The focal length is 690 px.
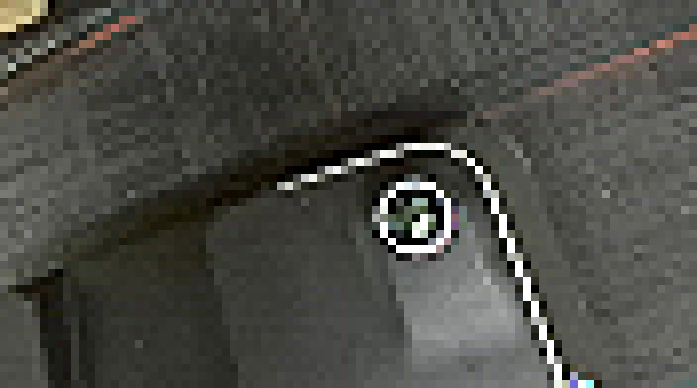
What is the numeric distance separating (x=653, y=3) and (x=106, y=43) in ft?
2.091

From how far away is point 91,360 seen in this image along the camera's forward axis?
618 mm

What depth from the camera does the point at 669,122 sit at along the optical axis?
69.6 centimetres

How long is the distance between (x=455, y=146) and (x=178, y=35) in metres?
0.472

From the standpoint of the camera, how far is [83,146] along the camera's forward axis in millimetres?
891

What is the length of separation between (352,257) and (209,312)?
152 mm

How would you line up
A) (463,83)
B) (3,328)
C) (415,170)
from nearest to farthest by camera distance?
(415,170), (3,328), (463,83)

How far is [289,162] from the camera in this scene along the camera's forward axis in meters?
0.801

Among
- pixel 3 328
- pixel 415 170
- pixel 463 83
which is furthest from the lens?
pixel 463 83

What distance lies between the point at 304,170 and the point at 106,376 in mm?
322

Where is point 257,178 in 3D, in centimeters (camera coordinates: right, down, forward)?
(-11.0, -1.9, 81.8)

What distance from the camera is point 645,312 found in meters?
0.709

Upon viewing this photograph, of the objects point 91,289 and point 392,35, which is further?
point 392,35

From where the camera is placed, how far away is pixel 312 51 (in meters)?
0.799

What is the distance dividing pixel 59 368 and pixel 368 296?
305 mm

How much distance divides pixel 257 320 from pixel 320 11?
1.341 ft

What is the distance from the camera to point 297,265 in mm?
521

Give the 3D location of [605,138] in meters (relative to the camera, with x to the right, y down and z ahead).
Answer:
(0.252, -0.056, 0.714)

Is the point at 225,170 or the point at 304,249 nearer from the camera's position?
the point at 304,249

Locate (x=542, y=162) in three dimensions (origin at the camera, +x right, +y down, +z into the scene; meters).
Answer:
(0.196, -0.033, 0.732)

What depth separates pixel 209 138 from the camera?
838 mm

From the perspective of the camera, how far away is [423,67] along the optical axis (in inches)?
30.02

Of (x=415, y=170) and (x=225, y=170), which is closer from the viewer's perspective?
(x=415, y=170)
